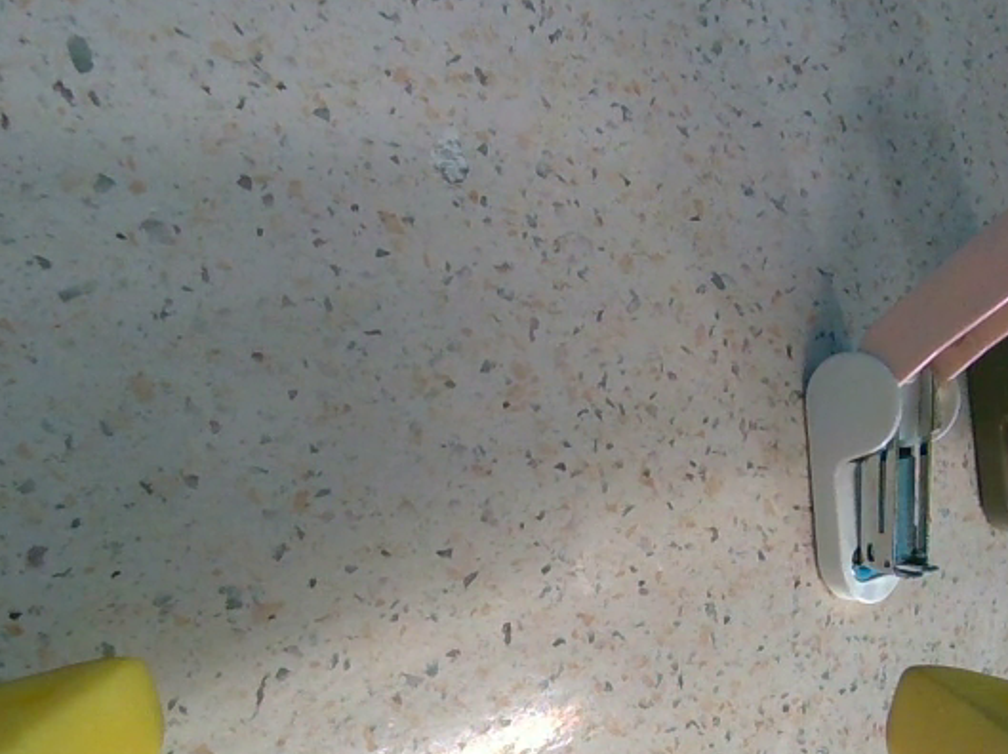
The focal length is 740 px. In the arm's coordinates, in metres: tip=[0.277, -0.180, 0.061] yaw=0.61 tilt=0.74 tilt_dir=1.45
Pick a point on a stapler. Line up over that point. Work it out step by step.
Stapler: at (885, 398)
Where the gripper would land: (379, 628)
Offset right in the image ≈ 0.113 m
Offset up in the image ≈ 0.046 m
Image right, in the arm's axes = (cos(yaw), sin(yaw)) = (cos(0.61), sin(0.61)) = (0.820, 0.573)
Image up, in the arm's axes = (-sin(yaw), cos(yaw)) = (-0.573, 0.820)
Move = offset right × image right + offset up × image up = 0.113 × (0.820, 0.573) + 0.046 × (-0.573, 0.820) = (0.066, 0.102) m
Goal = tip + move = (0.277, -0.180) + (0.066, 0.102) = (0.343, -0.078) m
Distance to move = √(0.066² + 0.102²) = 0.121 m
Lined up before the move (within 0.02 m)? 0.121 ≥ 0.02, so no
